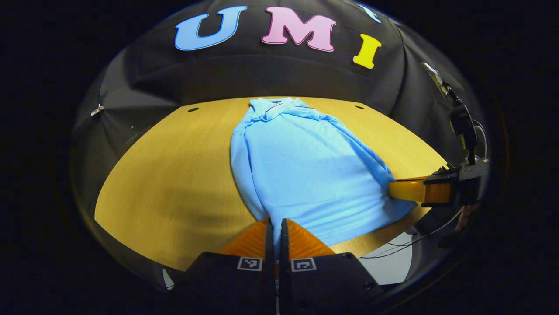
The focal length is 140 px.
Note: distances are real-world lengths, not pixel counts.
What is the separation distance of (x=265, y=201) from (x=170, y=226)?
5.19 inches

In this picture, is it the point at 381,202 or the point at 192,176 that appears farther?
the point at 192,176

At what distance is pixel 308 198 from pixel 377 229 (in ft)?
0.35

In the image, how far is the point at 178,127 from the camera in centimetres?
35.2

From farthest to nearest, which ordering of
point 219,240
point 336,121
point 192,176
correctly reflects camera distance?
point 336,121
point 192,176
point 219,240

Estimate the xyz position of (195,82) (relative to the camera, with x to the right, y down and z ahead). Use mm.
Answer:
(-395, -416, 474)

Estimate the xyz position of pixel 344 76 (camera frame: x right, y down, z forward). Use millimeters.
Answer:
(347, -508, 556)

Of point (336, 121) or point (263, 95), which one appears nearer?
point (336, 121)

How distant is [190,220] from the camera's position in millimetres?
130

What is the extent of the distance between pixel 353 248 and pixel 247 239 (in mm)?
115

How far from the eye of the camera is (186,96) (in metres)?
0.52

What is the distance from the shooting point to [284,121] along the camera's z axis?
361 millimetres

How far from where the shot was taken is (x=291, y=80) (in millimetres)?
567

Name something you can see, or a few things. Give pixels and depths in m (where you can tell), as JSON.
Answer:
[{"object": "wooden table", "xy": [174, 174], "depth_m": 0.190}, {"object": "clip", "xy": [97, 110]}, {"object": "light blue shirt", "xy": [305, 170], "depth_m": 0.209}]

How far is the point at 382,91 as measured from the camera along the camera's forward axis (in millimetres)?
606

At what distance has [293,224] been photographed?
4.73 inches

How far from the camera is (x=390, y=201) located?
152mm

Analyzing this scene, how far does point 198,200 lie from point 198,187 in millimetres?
24
